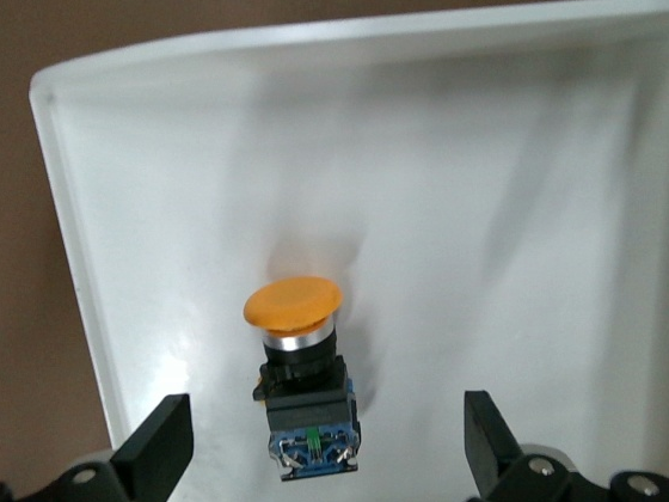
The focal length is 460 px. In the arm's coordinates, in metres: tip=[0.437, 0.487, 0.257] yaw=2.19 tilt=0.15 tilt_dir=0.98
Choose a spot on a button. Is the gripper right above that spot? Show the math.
Button: at (299, 363)
Where the gripper would land: (328, 379)
Gap right in the image ≈ -0.011 m
Gap up in the image ≈ 0.009 m
Image right, in the arm's axes = (cos(yaw), sin(yaw)) = (cos(2.19), sin(2.19)) = (-0.580, 0.814)
Image up, in the arm's axes = (-sin(yaw), cos(yaw)) = (-0.814, -0.580)
Move = gap right × image right + gap up × image up = -0.011 × (-0.580, 0.814) + 0.009 × (-0.814, -0.580) = (-0.001, -0.014) m
Goal = tip + move = (0.437, 0.487) + (-0.001, -0.014) = (0.436, 0.473) m
Distance to move = √((-0.001)² + (-0.014)²) = 0.014 m
Lined up (within 0.02 m)? 0.014 < 0.02, so yes
